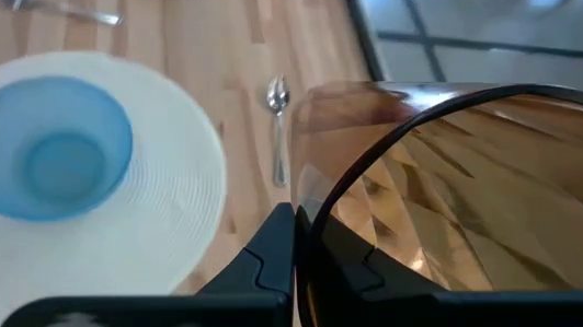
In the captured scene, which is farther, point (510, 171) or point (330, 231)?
point (510, 171)

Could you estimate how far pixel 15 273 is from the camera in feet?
1.198

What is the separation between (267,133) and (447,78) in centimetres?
182.9

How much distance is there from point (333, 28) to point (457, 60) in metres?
1.764

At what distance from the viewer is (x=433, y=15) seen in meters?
2.264

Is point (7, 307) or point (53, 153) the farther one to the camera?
point (53, 153)

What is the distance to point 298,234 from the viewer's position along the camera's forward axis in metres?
0.094

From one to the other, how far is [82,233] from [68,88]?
0.569 ft

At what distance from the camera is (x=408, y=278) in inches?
2.55

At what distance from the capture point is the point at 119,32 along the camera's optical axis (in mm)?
527

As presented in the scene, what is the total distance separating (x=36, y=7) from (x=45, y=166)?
0.261 m

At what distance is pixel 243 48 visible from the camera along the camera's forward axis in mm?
588

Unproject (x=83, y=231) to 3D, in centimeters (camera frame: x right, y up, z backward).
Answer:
(-24.4, -8.0, -40.4)

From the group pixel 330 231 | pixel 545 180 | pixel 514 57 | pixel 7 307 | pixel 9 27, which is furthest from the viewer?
pixel 514 57

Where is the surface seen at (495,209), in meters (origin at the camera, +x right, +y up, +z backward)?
(0.079, -0.018, -0.142)

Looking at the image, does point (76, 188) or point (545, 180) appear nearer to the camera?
point (545, 180)

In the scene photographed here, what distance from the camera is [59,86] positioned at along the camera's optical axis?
40.4cm

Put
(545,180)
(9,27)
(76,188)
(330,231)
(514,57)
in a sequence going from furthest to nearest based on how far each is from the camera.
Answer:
(514,57), (9,27), (76,188), (545,180), (330,231)

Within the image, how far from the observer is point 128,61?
511mm

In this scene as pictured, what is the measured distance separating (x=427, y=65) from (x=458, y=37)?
39.1cm

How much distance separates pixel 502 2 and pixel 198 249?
2.923 metres

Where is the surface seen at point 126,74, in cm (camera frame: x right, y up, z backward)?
(-23.8, 12.8, -50.0)

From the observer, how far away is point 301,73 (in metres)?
0.605
